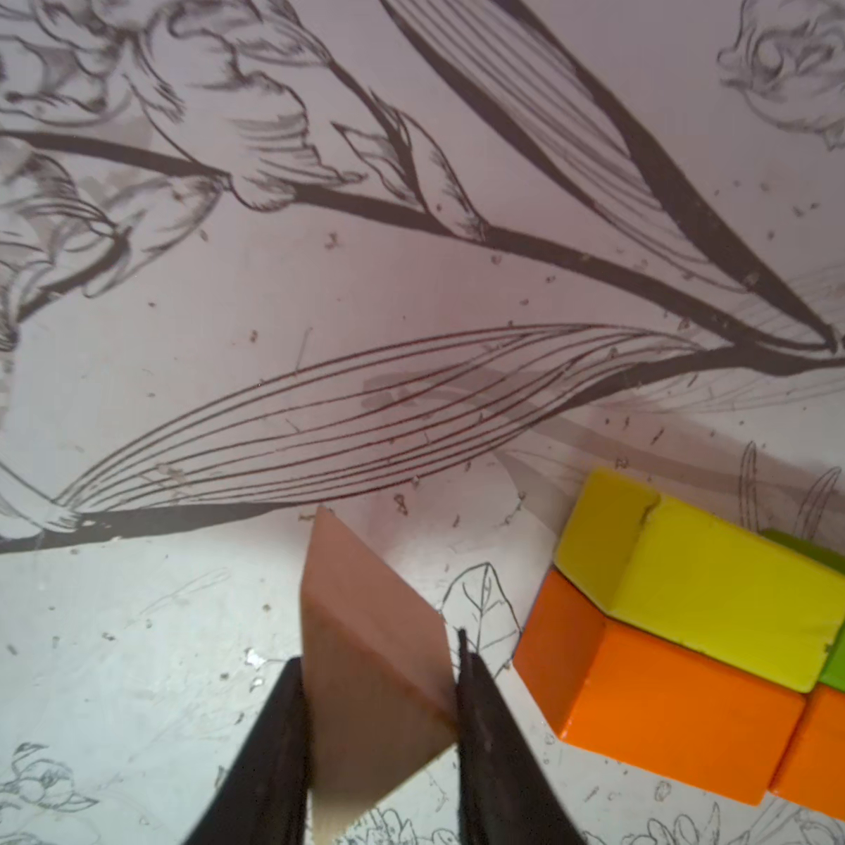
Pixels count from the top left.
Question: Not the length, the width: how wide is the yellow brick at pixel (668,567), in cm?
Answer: 2.9 cm.

